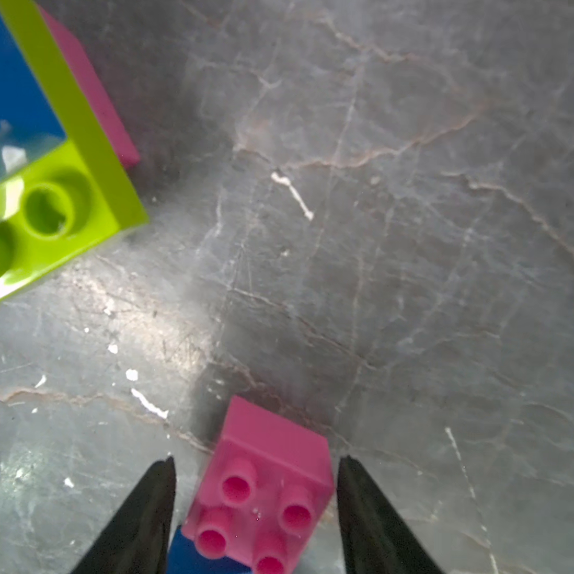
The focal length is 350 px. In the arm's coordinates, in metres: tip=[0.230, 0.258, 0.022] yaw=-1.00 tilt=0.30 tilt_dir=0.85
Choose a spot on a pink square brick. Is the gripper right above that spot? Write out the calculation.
Pink square brick: pixel (264, 492)
Going straight down, the gripper lands at: (260, 478)
Gap right in the picture ≈ 0.002 m
Gap up in the picture ≈ 0.003 m
Picture right, in the arm's axes = (cos(yaw), sin(yaw)) = (cos(-1.00), sin(-1.00)) = (0.540, -0.841)
Picture up, in the arm's axes = (-sin(yaw), cos(yaw)) = (0.841, 0.540)
Move = gap right * picture right + gap up * picture up = 0.002 * (0.540, -0.841) + 0.003 * (0.841, 0.540) = (0.004, 0.000) m
New position = tip + move = (0.230, 0.258) + (0.004, 0.000) = (0.234, 0.258) m
Distance to move = sqrt(0.004^2 + 0.000^2) = 0.004 m
Lined up (within 0.02 m)? 0.004 < 0.02, so yes
